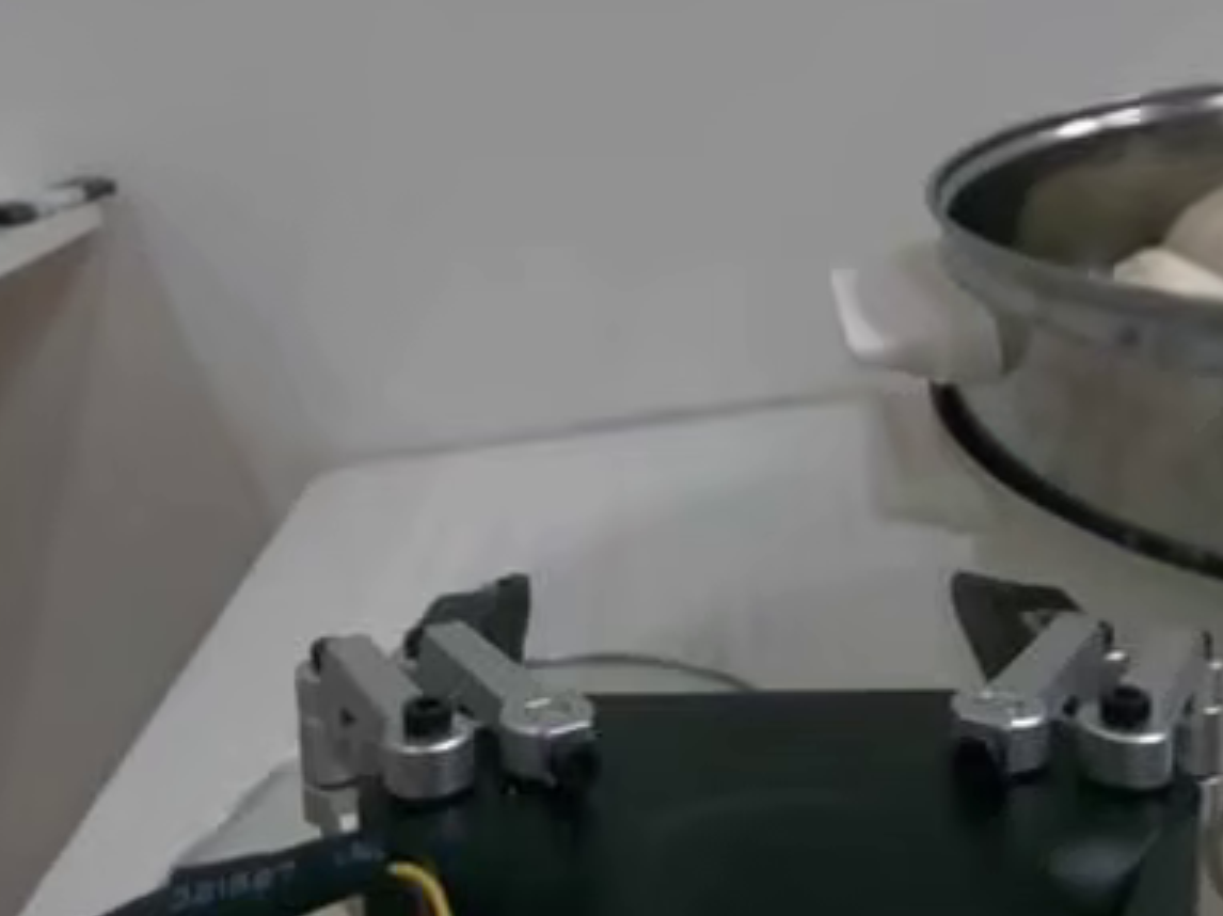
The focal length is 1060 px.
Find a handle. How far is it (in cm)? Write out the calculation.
Pixel: (917, 321)
Edges: (850, 346), (978, 304)
Size in pixels = √((978 - 850)² + (346 - 304)²) = 135 px
True size ≈ 3.9 cm
Distance = focal length · true size / size in pixels = 1060 · 3.9 / 135 = 30.6 cm
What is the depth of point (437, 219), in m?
0.678
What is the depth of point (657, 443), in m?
0.700
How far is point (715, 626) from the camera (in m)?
0.514
